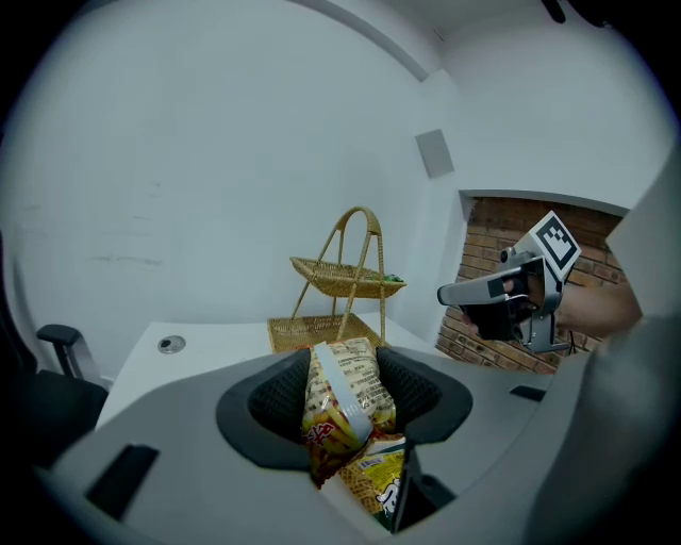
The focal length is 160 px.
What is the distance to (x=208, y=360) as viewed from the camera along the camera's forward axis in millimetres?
250

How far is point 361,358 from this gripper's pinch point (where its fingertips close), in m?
0.023

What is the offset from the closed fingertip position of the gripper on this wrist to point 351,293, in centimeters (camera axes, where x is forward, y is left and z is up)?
(12.3, -0.7, 2.2)

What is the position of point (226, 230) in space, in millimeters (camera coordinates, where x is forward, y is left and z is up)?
(371, 310, 112)

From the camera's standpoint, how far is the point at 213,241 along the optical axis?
36.0 cm

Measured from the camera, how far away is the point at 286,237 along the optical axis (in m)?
0.465

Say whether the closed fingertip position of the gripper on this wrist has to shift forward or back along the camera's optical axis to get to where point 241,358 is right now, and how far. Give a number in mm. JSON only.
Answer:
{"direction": "forward", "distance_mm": 179}

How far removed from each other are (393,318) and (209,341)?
0.815 m

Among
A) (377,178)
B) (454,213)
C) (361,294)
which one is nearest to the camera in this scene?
(361,294)

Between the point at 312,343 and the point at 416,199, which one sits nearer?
the point at 312,343

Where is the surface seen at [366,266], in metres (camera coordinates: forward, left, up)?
(0.645, -0.101, 0.021)

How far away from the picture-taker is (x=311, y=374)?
8.1 cm

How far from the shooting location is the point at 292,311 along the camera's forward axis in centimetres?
53.0

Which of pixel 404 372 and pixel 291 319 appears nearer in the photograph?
pixel 404 372

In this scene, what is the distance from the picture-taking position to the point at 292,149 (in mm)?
398

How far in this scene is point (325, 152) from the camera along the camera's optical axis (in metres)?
0.449

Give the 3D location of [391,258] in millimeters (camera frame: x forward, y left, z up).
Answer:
(715, -226, 63)

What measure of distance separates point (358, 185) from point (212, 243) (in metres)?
0.503

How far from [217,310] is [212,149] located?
0.448m

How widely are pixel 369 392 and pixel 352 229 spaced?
1.798 ft

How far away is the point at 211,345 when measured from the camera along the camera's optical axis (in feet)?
0.954

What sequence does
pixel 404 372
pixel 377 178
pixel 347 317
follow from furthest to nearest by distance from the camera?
pixel 377 178 > pixel 347 317 > pixel 404 372

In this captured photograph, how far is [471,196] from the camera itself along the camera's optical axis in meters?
0.642

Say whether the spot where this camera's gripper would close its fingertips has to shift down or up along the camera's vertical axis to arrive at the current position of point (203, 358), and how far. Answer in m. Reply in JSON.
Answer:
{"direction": "down", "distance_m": 0.126}

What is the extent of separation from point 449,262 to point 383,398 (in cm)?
84.5

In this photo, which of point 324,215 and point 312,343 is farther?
point 324,215

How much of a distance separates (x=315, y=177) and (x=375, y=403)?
0.544 metres
